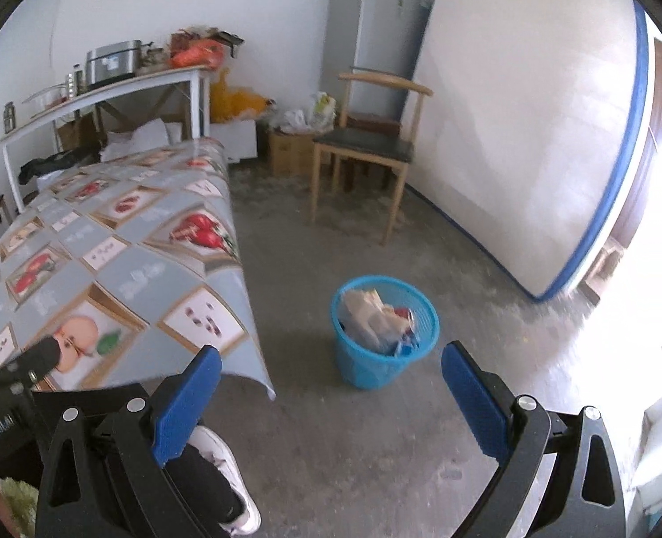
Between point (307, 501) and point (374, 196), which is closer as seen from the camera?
point (307, 501)

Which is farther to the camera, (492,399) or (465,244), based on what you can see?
(465,244)

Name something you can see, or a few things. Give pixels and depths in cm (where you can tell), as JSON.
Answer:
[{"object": "blue mesh wastebasket", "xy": [384, 334]}, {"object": "fruit-print tablecloth", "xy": [217, 334], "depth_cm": 20.7}]

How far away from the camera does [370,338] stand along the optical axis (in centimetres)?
55.2

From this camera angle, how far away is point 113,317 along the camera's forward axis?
0.196m

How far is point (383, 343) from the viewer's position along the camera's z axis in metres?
0.568

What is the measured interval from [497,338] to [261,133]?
187.2cm

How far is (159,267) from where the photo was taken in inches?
9.84

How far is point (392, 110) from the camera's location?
176.4cm

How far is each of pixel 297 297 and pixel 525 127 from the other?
124.6 cm

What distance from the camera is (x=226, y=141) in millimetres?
1627

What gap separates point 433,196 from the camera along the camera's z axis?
5.082 ft

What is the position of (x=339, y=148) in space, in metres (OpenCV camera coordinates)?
(0.034, -0.466, 0.986)

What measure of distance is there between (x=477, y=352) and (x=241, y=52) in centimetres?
245.9

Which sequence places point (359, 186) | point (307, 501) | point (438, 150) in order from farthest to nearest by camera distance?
1. point (359, 186)
2. point (438, 150)
3. point (307, 501)

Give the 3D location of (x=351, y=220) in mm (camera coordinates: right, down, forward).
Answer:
(100, -234, 1315)

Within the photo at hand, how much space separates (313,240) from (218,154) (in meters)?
0.594

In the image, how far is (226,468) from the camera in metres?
0.404
